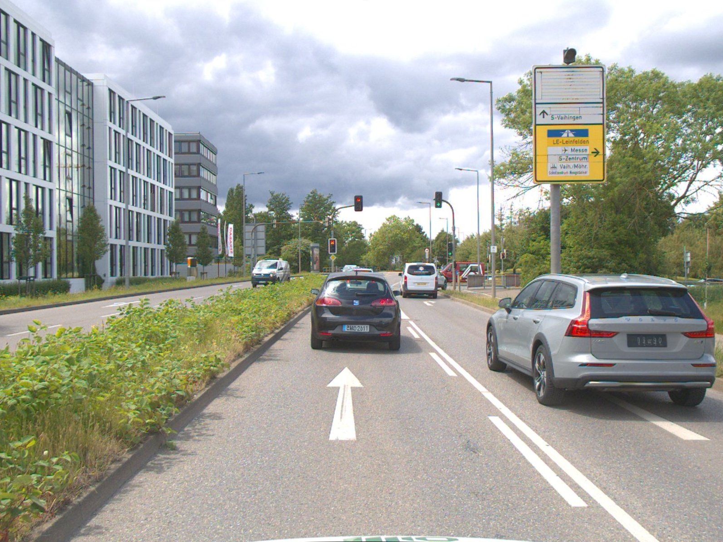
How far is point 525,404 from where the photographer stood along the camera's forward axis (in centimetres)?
835

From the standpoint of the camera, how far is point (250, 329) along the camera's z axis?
12106 mm

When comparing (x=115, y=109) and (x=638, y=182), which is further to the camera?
(x=115, y=109)

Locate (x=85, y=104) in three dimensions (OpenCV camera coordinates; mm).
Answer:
(-25851, -14830, 68207)

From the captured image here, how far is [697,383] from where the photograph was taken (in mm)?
7271

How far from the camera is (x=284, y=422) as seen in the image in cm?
727

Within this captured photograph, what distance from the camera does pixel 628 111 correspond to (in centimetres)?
3682

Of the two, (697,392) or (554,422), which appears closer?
(554,422)

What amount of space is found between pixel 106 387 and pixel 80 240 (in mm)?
48338

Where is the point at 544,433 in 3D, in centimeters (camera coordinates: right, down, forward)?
(173, 147, 690)

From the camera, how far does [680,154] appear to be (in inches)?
1421

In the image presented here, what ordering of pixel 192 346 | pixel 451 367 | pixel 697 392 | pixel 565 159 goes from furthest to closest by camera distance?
pixel 565 159 → pixel 451 367 → pixel 192 346 → pixel 697 392

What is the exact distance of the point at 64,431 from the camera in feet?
16.6

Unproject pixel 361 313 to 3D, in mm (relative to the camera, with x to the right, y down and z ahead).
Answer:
(-6, 734, 13125)

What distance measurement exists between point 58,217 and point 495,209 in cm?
3734

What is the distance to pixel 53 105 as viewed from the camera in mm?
56184

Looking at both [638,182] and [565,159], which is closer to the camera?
[565,159]

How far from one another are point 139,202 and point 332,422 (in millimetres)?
75475

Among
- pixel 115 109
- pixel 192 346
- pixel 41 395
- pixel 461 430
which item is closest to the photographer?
pixel 41 395

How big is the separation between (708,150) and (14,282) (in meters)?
43.1

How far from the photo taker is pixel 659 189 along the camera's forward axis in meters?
37.3

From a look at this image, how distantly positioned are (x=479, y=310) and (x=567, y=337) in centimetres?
1957

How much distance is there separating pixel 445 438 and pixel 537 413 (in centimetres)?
172
